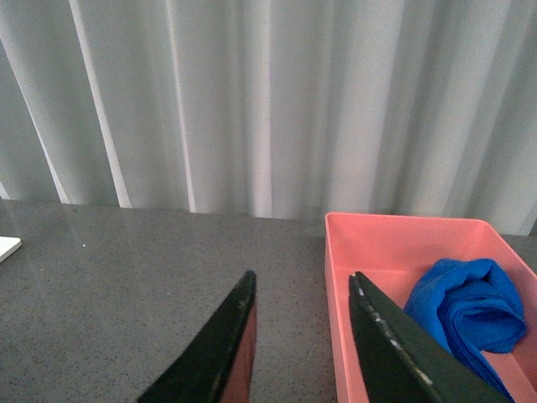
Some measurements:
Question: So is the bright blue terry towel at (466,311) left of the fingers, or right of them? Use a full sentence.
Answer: Relative to the end effector, the bright blue terry towel at (466,311) falls on the right.

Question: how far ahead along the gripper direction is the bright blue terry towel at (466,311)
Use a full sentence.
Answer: In the gripper's forward direction, the gap from the tips to the bright blue terry towel at (466,311) measures 186 millimeters.

